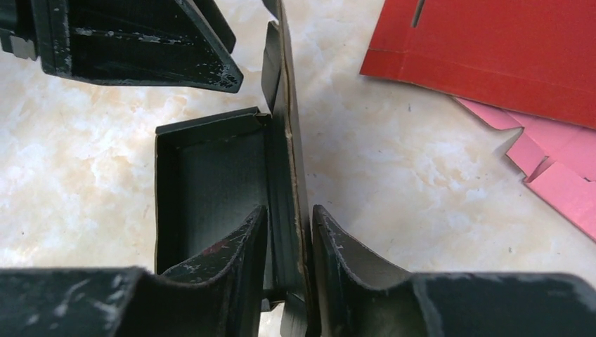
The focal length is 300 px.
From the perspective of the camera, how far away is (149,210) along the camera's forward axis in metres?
0.237

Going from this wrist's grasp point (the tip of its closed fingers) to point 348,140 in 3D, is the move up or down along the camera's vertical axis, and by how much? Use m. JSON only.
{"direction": "up", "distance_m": 0.043}

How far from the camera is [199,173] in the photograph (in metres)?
0.234

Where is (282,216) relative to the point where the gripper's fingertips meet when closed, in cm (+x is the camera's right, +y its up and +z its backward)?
(-0.6, -0.9, -4.7)

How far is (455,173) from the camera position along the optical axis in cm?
20.4

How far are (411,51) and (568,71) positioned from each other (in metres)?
0.098

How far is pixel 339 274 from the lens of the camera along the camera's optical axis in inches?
3.02

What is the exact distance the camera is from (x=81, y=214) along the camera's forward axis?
247mm

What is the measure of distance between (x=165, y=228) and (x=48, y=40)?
0.132 meters

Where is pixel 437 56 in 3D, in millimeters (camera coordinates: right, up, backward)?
(96, 79, -209)

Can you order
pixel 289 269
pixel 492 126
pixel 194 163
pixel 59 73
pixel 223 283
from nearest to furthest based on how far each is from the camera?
pixel 223 283 < pixel 59 73 < pixel 289 269 < pixel 492 126 < pixel 194 163

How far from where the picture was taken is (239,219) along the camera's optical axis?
220mm

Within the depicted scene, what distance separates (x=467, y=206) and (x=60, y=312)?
21.5 centimetres

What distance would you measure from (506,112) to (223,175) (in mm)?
203

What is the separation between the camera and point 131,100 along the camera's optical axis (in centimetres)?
26.7

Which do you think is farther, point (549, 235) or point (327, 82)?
point (327, 82)

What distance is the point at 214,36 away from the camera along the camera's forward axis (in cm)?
14.7

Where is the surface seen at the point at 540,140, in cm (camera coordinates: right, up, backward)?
(15.9, 2.0, -19.7)

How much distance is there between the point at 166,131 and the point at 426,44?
19.7 cm

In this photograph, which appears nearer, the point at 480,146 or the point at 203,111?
the point at 480,146

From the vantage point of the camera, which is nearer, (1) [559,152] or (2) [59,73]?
(2) [59,73]

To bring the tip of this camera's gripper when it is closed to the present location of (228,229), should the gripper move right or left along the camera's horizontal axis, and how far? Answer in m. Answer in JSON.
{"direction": "left", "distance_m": 0.046}

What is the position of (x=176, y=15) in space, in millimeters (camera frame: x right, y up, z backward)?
(-54, 69, -135)

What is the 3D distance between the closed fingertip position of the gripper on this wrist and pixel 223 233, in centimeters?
9.1

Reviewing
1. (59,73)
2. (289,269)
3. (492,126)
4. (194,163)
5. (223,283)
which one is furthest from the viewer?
(194,163)

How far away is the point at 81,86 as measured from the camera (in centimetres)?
28.2

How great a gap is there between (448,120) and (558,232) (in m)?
0.096
